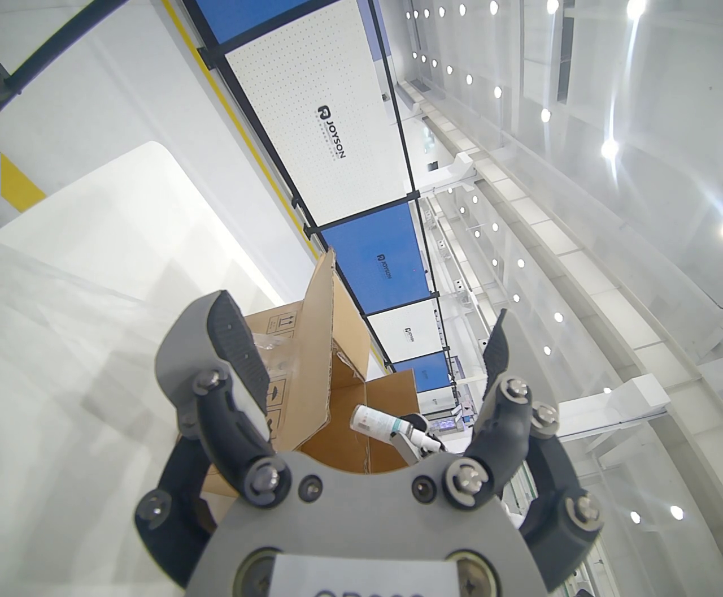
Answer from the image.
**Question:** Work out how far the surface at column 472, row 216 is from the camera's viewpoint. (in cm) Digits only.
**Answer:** 735.0

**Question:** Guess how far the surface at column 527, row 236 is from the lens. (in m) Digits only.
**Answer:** 5.805

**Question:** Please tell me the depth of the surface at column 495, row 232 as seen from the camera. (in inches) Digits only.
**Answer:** 260.8

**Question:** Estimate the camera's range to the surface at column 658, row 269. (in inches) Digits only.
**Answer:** 138.5

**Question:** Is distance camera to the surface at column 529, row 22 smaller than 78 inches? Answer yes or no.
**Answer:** no

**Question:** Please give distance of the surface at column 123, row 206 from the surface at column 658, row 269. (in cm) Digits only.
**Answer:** 548.4

